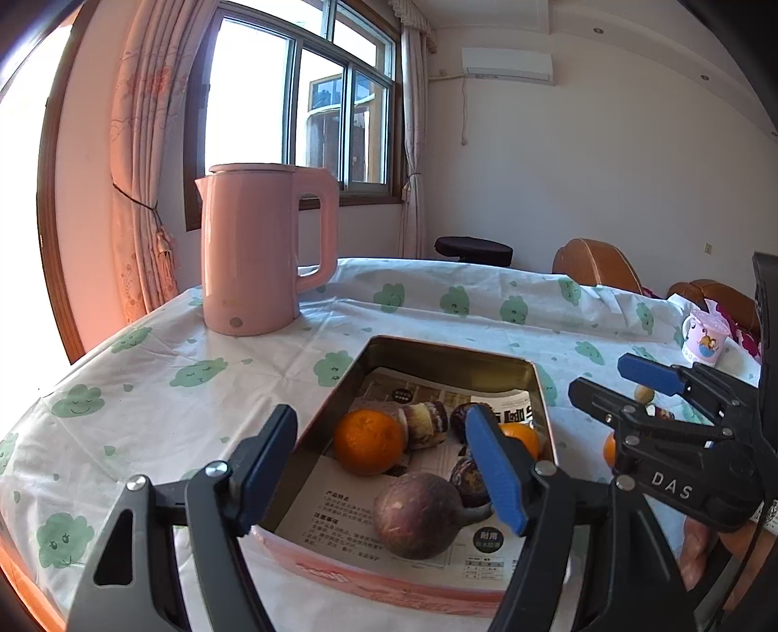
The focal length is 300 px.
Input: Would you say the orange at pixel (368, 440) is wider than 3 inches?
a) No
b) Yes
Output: a) No
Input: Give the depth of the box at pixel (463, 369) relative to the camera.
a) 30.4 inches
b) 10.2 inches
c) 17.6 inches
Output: b) 10.2 inches
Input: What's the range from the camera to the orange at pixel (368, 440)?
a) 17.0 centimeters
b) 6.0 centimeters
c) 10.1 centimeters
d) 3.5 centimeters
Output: a) 17.0 centimeters
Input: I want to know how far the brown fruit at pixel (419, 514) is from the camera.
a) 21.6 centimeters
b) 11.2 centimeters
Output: b) 11.2 centimeters
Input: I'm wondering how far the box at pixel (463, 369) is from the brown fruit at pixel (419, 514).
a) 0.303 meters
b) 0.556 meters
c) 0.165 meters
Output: c) 0.165 meters
